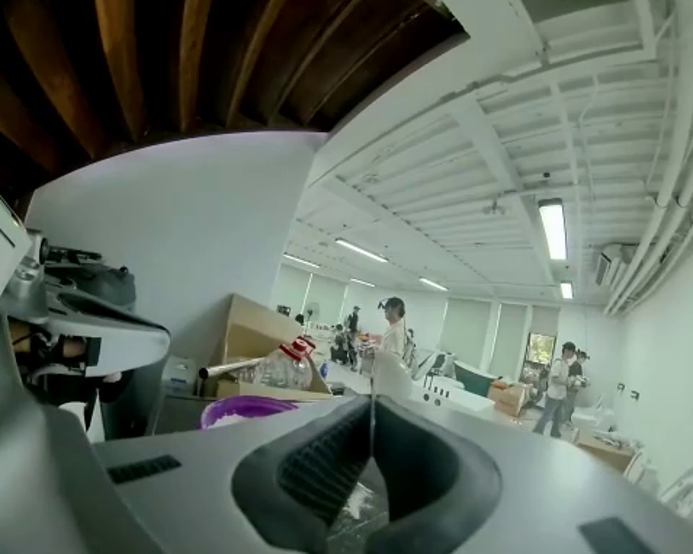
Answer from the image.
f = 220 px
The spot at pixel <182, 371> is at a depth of 0.924 m.
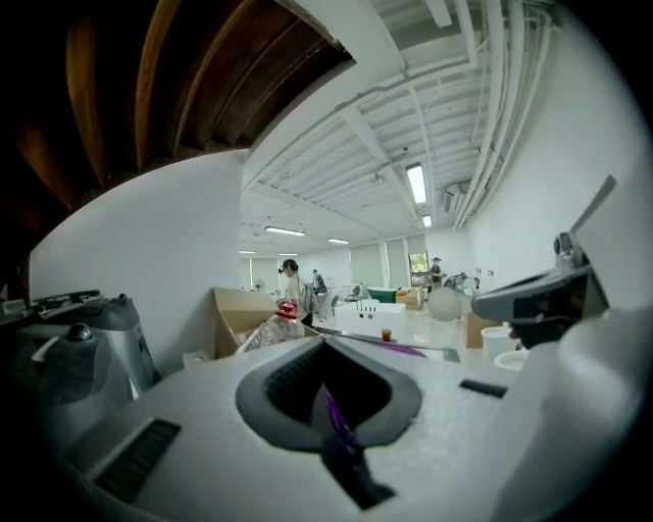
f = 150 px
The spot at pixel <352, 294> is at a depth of 5.610 m.
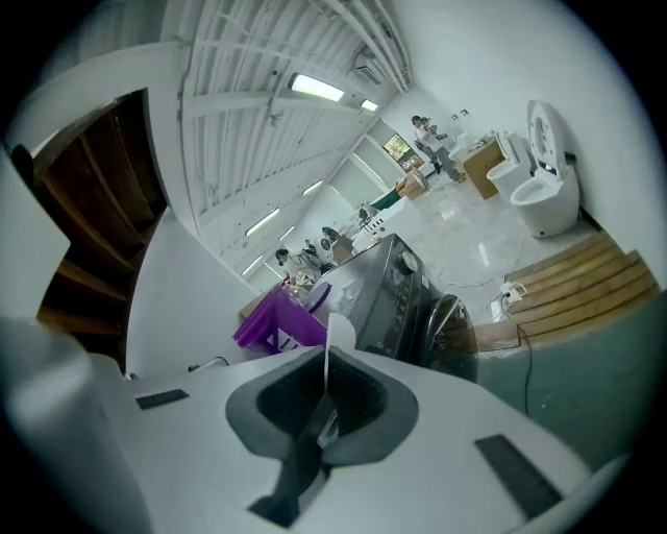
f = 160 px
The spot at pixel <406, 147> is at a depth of 3.860 m.
